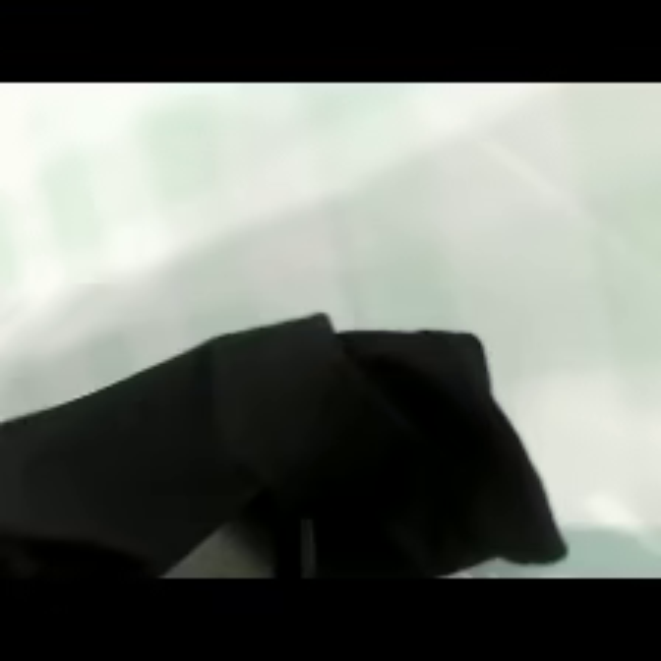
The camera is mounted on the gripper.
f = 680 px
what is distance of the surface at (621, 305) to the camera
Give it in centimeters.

The camera is 16.8 cm from the surface at (621, 305).

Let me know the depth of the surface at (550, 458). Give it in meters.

I'd say 0.186 m.

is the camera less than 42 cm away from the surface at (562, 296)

yes

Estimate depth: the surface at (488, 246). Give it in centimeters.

About 18.7 cm.

